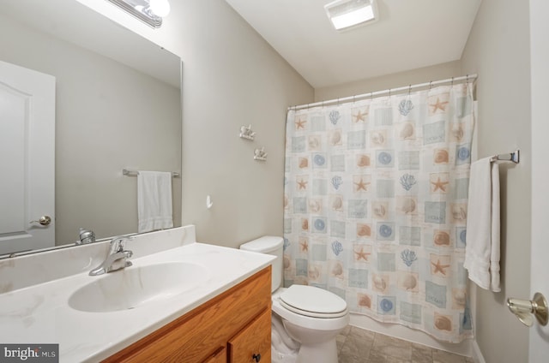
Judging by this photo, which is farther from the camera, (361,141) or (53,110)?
(361,141)

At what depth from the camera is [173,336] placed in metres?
0.58

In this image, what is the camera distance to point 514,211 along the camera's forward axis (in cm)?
102

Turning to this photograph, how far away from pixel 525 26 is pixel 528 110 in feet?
1.12

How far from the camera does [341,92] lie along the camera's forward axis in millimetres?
2781

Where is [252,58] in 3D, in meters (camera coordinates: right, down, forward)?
(-0.17, -0.97, 1.80)

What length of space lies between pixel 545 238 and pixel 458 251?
1.43 metres

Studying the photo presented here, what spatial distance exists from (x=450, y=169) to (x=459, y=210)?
0.97 feet

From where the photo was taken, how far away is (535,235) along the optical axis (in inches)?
19.0

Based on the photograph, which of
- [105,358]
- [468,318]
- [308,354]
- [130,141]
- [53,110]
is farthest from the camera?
[468,318]

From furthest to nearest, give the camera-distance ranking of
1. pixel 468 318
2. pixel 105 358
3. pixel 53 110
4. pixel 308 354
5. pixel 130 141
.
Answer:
pixel 468 318
pixel 308 354
pixel 130 141
pixel 53 110
pixel 105 358

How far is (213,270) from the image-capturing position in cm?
88

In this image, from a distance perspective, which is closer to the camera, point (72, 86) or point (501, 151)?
point (72, 86)

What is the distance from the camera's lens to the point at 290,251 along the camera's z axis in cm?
222

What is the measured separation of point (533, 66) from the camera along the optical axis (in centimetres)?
50

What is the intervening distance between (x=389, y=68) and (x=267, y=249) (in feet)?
7.35

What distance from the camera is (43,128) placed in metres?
0.78

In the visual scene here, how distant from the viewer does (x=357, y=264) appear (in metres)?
1.93

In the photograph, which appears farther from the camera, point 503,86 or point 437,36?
point 437,36

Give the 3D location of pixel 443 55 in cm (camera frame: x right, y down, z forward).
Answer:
(159, -119, 214)

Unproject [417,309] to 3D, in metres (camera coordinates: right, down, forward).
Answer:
(1.09, 0.98, 1.74)

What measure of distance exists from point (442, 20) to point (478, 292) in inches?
77.3

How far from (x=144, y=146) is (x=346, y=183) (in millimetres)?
1549
